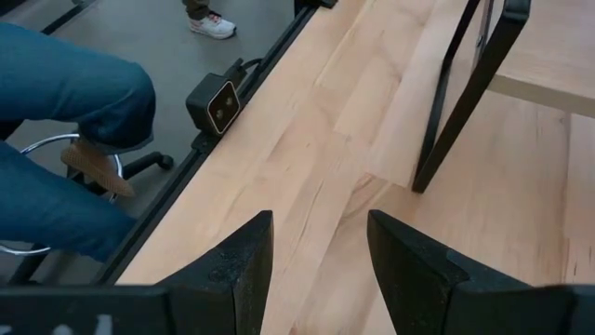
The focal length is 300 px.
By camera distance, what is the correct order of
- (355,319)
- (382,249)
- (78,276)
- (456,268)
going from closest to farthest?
(456,268) → (382,249) → (355,319) → (78,276)

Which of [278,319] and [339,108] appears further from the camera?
[339,108]

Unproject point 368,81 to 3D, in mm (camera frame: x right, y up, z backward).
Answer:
(86, 107, -366)

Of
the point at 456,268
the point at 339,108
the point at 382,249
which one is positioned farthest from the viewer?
the point at 339,108

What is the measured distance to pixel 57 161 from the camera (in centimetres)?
126.1

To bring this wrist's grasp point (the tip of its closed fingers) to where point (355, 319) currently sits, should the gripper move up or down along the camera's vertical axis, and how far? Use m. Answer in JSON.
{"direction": "down", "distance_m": 0.101}

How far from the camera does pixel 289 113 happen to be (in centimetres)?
34.3

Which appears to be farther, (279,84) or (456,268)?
(279,84)

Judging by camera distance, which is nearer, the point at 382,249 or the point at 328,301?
the point at 382,249

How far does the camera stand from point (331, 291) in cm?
24.9

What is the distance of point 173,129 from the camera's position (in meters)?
1.331

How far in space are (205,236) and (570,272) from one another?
316mm

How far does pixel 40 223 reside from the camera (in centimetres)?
61.5

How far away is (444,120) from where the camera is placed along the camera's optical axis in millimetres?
333

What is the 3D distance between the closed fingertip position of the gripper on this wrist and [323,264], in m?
0.164

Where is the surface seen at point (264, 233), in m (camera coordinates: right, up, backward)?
(-0.009, -0.018, -0.085)

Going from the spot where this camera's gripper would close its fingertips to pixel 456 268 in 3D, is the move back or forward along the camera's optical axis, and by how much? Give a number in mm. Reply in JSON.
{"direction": "back", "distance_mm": 45}

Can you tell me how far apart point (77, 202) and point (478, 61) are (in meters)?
0.788

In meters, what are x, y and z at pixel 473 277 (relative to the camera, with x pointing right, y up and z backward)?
(0.036, -0.022, -0.061)

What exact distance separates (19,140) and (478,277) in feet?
5.884

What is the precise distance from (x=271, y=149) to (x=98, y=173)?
877 mm

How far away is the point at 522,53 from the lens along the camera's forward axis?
0.172m

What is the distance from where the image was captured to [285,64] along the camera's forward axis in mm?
384

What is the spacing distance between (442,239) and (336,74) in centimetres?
22.3

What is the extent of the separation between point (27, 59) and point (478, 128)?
0.772m

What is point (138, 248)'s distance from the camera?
27.1cm

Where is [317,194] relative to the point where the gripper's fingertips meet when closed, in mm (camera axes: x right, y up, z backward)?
(8, -6, -183)
